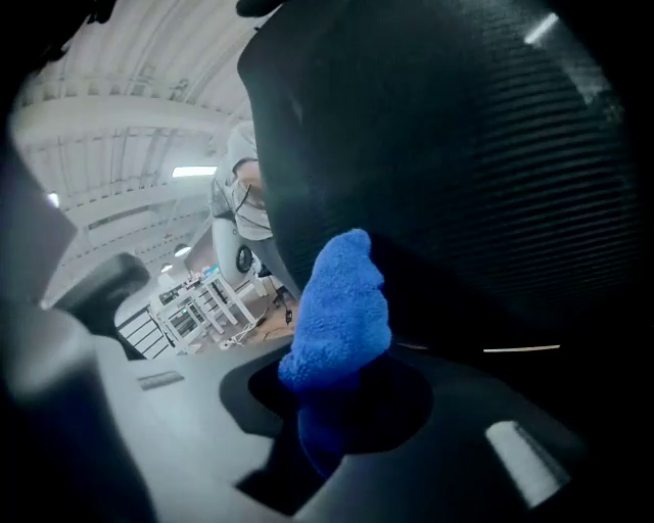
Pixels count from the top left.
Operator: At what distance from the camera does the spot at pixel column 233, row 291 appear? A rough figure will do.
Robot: 160 cm
